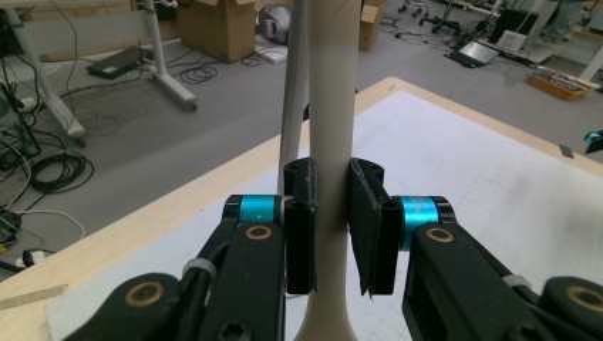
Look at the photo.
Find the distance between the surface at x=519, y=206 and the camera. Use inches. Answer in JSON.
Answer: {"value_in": 20.0}
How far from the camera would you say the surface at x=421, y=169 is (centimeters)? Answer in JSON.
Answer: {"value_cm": 55.1}
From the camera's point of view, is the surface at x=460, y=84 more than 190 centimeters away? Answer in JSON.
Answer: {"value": true}
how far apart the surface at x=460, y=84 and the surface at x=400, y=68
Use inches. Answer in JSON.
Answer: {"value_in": 19.4}
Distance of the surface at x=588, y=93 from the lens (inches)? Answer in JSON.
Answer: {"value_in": 100.6}
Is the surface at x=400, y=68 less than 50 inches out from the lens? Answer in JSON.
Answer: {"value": false}
